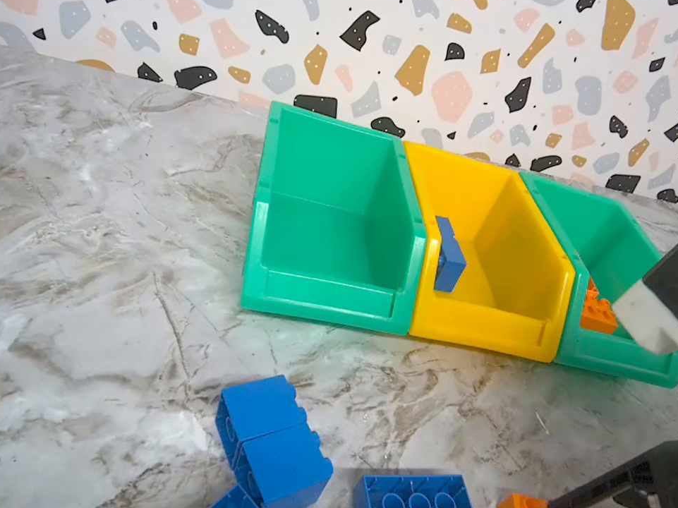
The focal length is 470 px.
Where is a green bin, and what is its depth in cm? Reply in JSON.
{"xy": [339, 231], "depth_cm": 44.0}
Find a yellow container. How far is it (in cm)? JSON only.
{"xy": [509, 290], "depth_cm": 42.1}
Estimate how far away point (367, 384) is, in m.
0.326
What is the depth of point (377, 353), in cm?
34.8
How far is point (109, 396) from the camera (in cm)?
26.6
